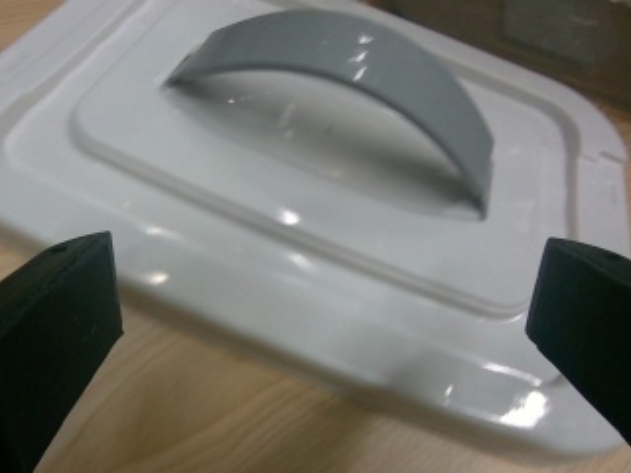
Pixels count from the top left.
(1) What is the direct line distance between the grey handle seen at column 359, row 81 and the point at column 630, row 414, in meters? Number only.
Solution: 0.095
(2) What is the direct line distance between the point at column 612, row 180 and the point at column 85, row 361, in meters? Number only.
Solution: 0.208
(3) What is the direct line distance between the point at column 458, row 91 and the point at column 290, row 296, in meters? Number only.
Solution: 0.084
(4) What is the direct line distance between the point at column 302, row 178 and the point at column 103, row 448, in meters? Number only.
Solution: 0.106
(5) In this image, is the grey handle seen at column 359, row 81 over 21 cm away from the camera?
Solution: no
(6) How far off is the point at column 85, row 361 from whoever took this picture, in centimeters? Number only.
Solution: 7.3
